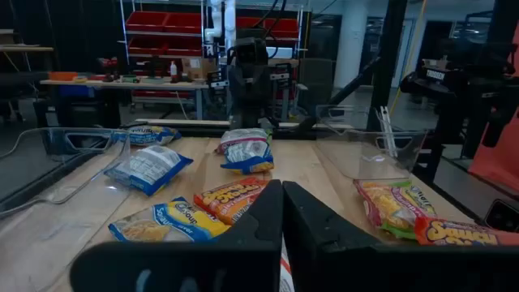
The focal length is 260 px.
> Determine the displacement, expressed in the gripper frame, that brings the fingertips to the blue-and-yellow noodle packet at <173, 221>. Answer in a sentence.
Shift 4.8 inches left, 5.7 inches down and 7.3 inches forward.
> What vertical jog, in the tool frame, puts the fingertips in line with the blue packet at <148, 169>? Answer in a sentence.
The gripper's vertical error to the blue packet at <148, 169>, expressed in its own frame, is 5.6 inches down.
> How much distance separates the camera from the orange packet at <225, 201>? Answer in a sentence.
The depth is 15.2 inches.
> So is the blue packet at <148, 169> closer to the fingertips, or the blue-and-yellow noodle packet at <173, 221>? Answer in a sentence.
It's the blue-and-yellow noodle packet.
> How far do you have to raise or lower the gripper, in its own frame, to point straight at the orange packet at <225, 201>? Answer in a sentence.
You need 5.9 inches down.
